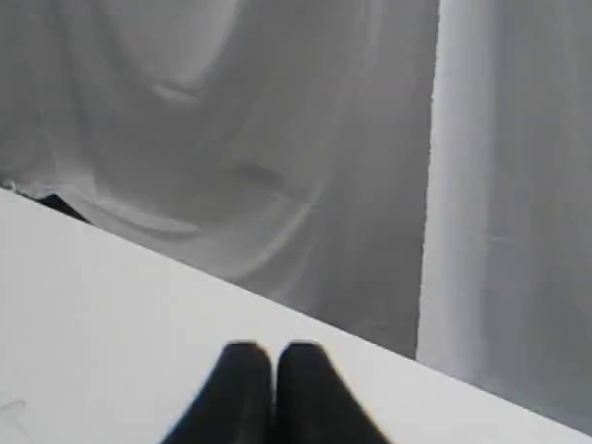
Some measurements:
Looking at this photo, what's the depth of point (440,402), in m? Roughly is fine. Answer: 0.74 m
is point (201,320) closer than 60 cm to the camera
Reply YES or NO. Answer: NO
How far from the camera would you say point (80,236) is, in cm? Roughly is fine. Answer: 94 cm
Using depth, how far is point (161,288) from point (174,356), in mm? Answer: 103 mm
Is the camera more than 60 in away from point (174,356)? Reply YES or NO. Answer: NO
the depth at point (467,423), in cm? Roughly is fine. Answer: 72 cm
